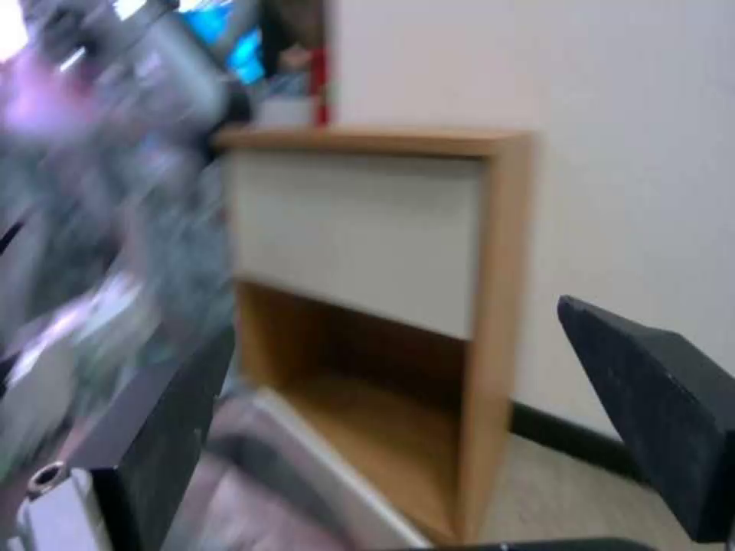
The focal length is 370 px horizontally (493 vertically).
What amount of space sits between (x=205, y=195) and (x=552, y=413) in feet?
3.595

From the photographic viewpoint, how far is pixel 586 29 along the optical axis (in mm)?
566

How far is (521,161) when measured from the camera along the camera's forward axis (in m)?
0.510

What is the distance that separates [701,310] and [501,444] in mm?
352

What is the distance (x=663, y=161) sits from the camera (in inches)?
21.86

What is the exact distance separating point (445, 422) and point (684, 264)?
42.2 cm

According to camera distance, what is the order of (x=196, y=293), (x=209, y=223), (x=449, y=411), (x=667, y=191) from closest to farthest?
1. (x=667, y=191)
2. (x=449, y=411)
3. (x=196, y=293)
4. (x=209, y=223)

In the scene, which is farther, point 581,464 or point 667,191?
point 581,464

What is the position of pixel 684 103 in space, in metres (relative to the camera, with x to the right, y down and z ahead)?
(0.455, -0.187, 0.528)

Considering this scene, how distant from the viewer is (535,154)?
0.639 m

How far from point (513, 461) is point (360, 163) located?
538 mm

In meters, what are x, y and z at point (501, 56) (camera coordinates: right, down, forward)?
(0.227, -0.285, 0.634)

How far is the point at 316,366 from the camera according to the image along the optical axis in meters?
0.804

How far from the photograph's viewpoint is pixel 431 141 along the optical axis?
369 mm

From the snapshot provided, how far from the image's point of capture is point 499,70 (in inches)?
25.19

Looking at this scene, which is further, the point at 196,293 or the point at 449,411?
the point at 196,293

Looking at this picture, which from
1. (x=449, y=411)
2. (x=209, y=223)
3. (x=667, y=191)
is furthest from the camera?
(x=209, y=223)

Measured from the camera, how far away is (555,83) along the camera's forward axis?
0.603 m

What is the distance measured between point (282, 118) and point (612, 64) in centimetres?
83.1

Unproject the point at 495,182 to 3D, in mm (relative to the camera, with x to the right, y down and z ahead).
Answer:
(128, -72, 375)

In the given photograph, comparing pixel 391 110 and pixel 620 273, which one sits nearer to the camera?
pixel 620 273

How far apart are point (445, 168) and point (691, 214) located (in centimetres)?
43.8

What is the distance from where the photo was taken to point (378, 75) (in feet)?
2.478
